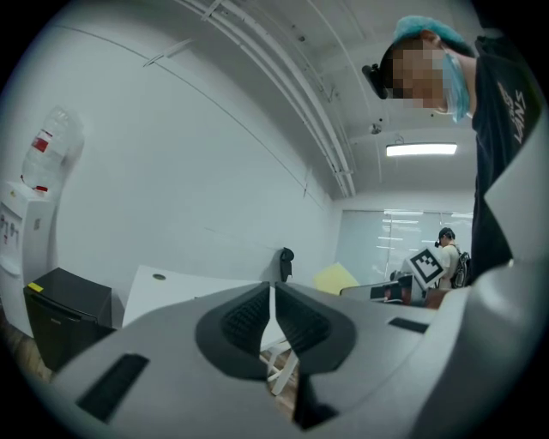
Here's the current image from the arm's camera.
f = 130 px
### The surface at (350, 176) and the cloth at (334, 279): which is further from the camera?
the surface at (350, 176)

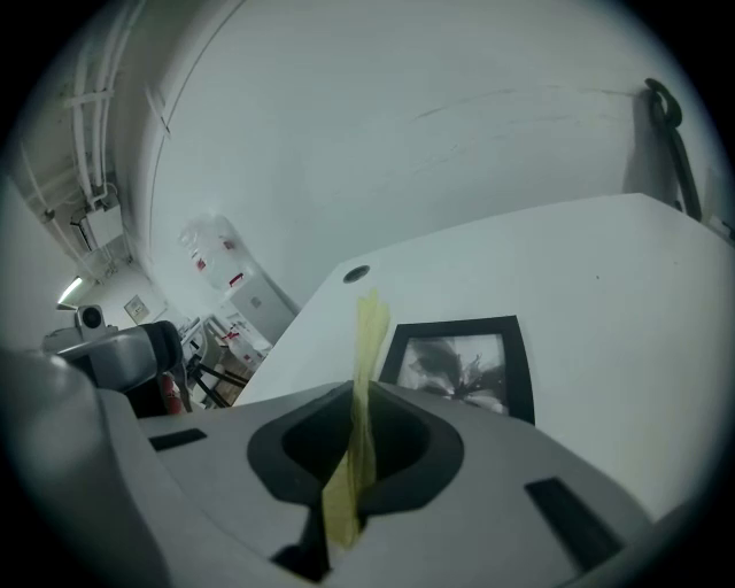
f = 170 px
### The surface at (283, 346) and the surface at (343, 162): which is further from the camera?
the surface at (343, 162)

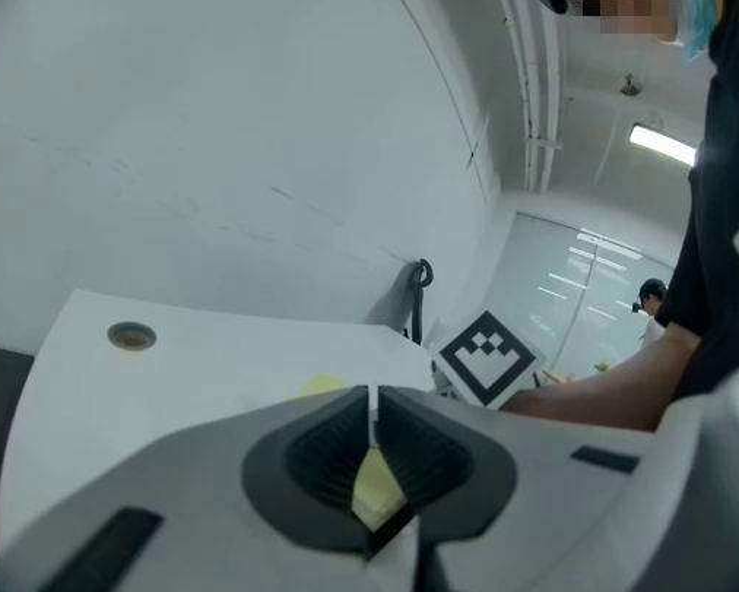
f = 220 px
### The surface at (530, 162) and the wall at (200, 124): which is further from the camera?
the surface at (530, 162)

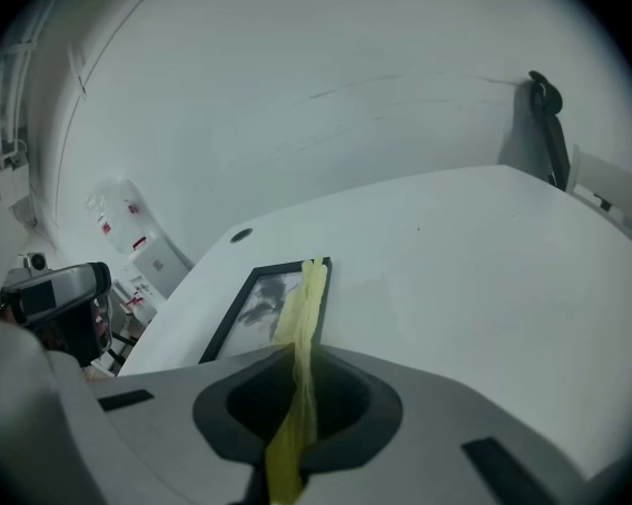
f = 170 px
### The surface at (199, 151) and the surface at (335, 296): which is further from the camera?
the surface at (199, 151)

